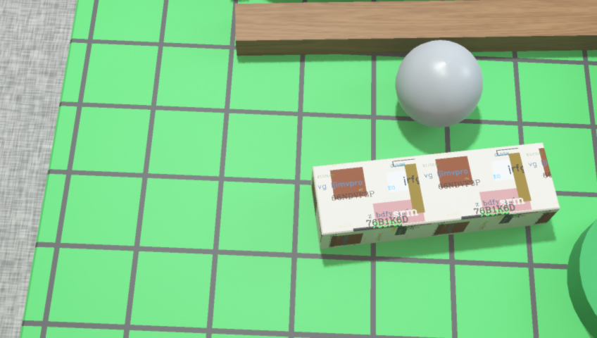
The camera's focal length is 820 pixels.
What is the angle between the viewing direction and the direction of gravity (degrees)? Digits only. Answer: 23
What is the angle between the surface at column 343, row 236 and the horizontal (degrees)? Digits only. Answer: 90
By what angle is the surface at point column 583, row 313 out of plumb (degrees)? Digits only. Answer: 0
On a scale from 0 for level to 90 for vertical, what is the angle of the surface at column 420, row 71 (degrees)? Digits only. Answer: 36
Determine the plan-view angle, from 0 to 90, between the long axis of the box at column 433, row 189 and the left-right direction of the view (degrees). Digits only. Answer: 7
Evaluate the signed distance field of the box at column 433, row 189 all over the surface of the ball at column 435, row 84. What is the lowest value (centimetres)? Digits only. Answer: 2
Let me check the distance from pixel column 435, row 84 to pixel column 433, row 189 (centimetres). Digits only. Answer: 7
